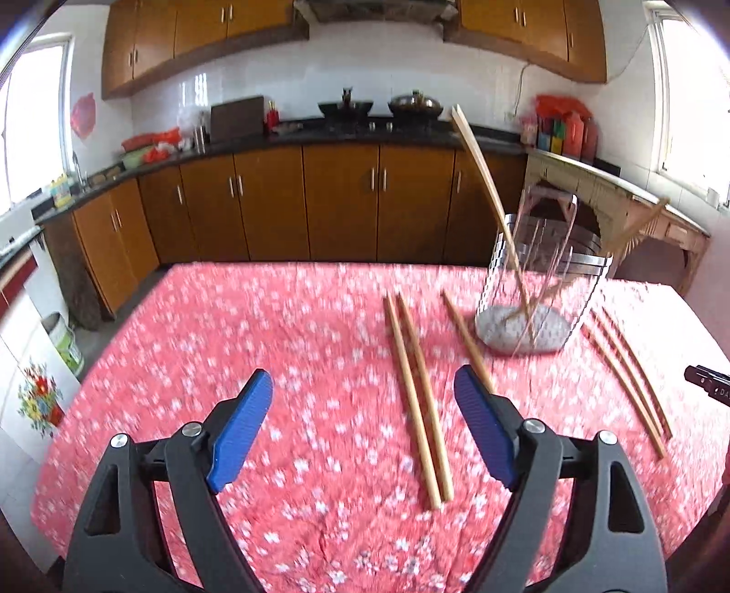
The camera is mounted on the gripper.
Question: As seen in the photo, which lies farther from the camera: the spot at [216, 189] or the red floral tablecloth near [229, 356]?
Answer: Looks like the spot at [216, 189].

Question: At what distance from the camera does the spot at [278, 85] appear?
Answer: Estimated at 1.40 m.

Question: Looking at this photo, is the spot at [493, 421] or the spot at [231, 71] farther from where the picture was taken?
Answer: The spot at [231, 71] lies farther out.

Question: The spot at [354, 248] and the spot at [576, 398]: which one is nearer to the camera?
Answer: Closer: the spot at [576, 398]

